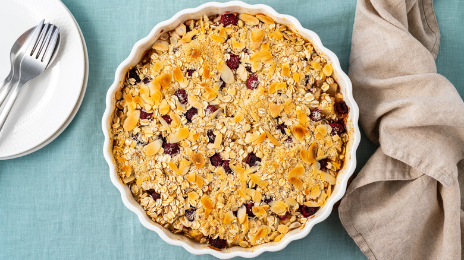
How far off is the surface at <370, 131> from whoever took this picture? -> 56 centimetres
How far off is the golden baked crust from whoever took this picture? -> 51 centimetres
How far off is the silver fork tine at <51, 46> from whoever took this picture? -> 56 centimetres
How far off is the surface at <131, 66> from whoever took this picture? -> 52 centimetres
